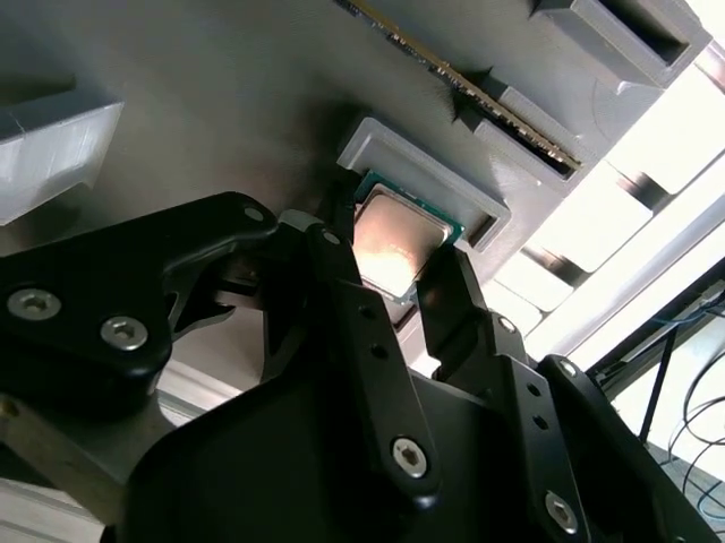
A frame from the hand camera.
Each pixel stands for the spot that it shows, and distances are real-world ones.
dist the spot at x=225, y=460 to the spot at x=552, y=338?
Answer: I'd say 6.7 in.
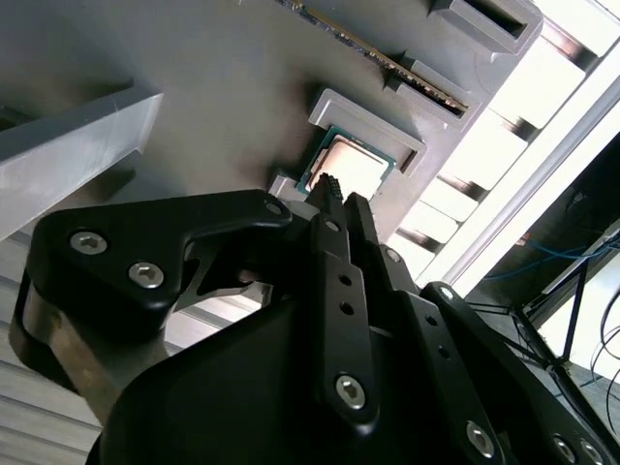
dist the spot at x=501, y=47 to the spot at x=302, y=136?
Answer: I'd say 3.7 in.
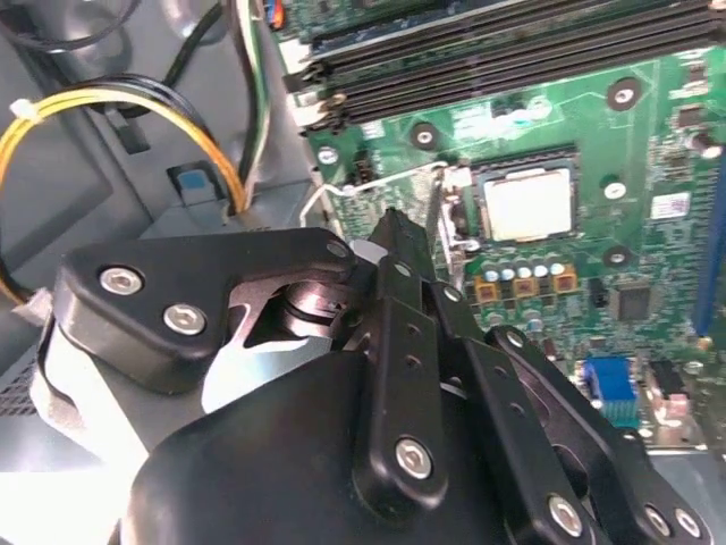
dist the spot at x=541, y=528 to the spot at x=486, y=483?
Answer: I'd say 0.6 in.
